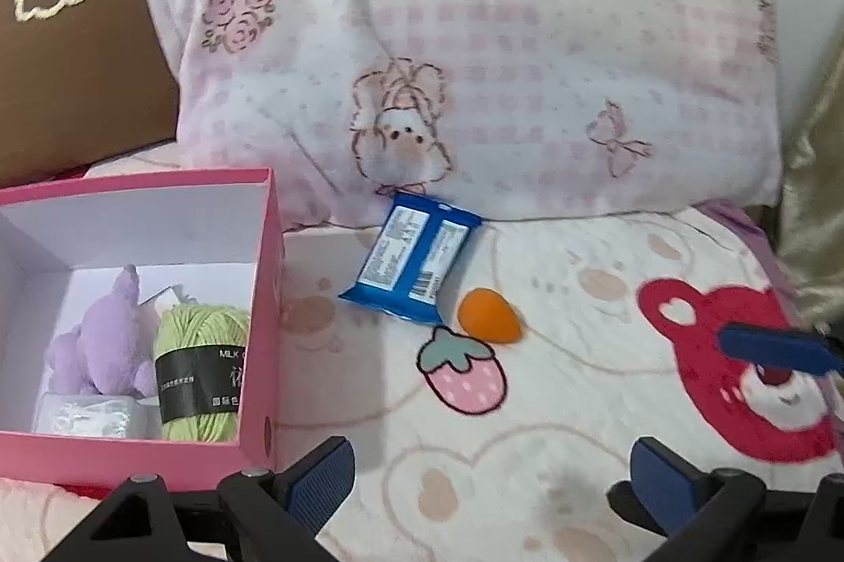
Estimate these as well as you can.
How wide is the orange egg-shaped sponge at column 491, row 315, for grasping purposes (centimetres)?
Something like 3.9 centimetres.
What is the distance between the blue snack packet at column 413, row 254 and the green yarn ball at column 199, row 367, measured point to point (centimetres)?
Estimated: 20.4 centimetres.
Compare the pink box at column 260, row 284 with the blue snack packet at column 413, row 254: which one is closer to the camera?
The pink box, by the look of it.
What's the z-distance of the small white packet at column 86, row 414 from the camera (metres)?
That's 0.283 metres.
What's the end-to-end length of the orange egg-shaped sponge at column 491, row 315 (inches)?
2.3 inches end to end.
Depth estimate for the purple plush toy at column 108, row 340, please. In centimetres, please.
Around 29.6 centimetres.
